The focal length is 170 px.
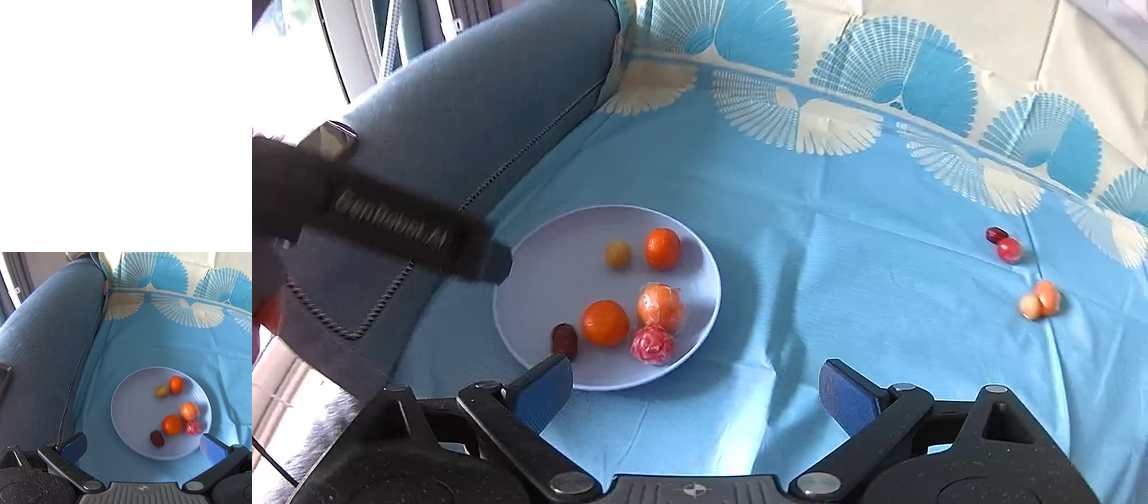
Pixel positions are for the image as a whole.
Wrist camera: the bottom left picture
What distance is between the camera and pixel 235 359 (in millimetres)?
417

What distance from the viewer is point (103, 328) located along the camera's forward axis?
19.52 inches

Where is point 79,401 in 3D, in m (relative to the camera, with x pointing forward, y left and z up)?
(0.346, 0.095, -0.047)

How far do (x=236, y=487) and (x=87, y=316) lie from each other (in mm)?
439

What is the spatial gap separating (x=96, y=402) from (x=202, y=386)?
0.24 m

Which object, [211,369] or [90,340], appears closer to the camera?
[211,369]

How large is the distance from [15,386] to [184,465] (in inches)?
11.92

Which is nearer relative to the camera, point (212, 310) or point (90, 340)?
point (90, 340)

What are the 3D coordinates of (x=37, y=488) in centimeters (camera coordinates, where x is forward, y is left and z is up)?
(5.1, 3.6, -4.1)

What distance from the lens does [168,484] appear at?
0.06 metres

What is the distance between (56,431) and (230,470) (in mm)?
260

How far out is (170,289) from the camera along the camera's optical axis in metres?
0.54

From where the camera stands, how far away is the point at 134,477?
0.26 metres

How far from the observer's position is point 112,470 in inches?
10.40

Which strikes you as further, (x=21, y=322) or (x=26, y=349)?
(x=21, y=322)

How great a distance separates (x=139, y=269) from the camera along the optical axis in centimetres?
49.7

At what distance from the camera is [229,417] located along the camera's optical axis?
31.0 centimetres
